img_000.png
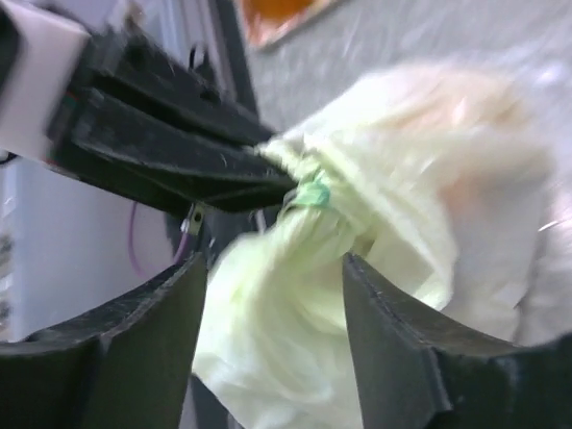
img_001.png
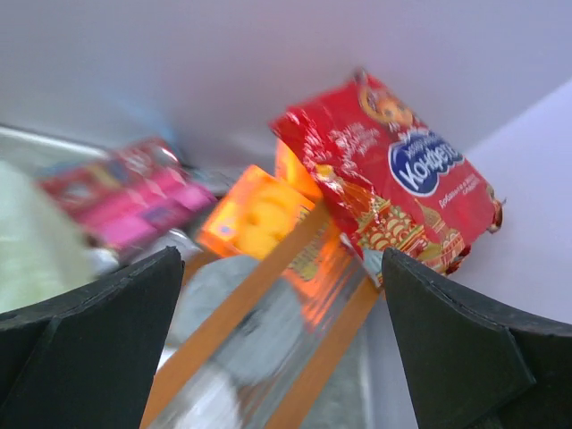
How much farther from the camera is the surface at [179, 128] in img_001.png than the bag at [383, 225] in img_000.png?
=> 14.7 in
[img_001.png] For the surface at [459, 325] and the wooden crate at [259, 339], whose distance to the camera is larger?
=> The wooden crate at [259, 339]
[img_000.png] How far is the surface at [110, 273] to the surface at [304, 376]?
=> Around 17.3 in
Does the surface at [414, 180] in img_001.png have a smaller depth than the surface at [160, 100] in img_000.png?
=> No
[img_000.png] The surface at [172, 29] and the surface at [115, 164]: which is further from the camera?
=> The surface at [172, 29]
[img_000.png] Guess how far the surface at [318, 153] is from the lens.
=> Around 7.1 in
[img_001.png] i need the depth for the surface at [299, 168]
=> Around 17.8 in
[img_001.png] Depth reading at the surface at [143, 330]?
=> Around 4.4 in
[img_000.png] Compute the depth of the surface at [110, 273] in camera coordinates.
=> Around 21.9 in
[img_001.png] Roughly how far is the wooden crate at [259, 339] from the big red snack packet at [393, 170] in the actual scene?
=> Around 7.7 in
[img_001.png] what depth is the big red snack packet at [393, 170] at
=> Around 12.9 in
